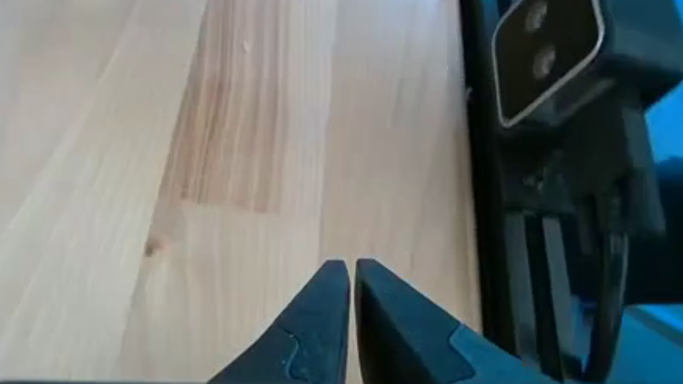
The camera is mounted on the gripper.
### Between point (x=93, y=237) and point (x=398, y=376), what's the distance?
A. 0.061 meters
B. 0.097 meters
B.

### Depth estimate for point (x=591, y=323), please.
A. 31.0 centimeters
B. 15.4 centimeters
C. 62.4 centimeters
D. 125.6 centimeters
B.

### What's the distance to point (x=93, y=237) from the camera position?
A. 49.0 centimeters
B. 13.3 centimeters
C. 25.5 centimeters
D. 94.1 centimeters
B.

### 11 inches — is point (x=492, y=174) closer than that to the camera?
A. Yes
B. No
A.

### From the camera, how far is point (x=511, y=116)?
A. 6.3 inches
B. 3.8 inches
A.

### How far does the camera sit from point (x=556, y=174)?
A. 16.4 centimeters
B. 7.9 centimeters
A.

